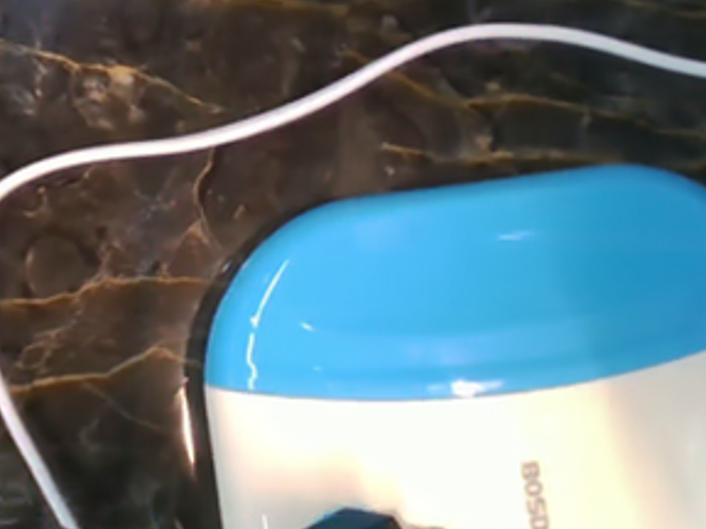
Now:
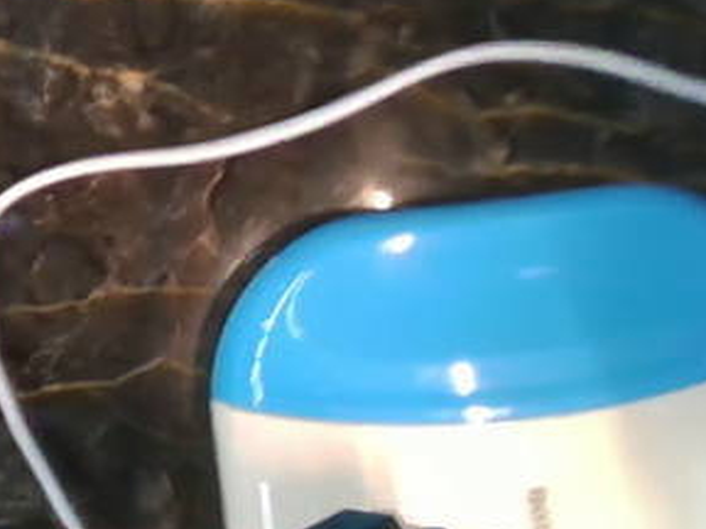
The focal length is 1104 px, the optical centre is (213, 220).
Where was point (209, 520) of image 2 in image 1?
[204, 514]
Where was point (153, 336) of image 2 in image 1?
[145, 326]
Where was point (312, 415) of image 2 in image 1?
[308, 393]
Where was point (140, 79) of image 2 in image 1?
[130, 73]
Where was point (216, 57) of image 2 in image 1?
[204, 50]
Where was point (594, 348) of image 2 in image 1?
[587, 319]
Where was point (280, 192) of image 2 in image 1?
[269, 182]
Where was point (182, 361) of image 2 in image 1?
[175, 351]
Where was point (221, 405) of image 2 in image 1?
[215, 390]
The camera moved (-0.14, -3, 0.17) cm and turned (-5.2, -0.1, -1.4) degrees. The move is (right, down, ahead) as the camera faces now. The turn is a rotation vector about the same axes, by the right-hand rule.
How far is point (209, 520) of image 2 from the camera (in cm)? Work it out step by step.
Same point in image 1: (204, 514)
Lens distortion: small
Without the rotation = (204, 514) rotated by (5.2, 0.1, 1.4) degrees = (200, 409)
Disparity in y = 409 - 520 = -111 px
Pixels from centre = 409 - 220 = 189 px
Depth = (focal length * move down - pixels from centre * move ahead) / disparity = (1104 * (-3) - 189 * 0.17) / (-111) = (-3312 - 32.13) / (-111) = -3344.13 / (-111) = 30.1 cm
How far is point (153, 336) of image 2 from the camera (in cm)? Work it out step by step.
Same point in image 1: (145, 326)
Lens distortion: small
Without the rotation = (145, 326) rotated by (5.2, 0.1, 1.4) degrees = (146, 224)
Disparity in y = 224 - 336 = -112 px
Pixels from centre = 224 - 220 = 4 px
Depth = (focal length * move down - pixels from centre * move ahead) / disparity = (1104 * (-3) - 4 * 0.17) / (-112) = (-3312 - 0.68) / (-112) = -3312.68 / (-112) = 29.6 cm
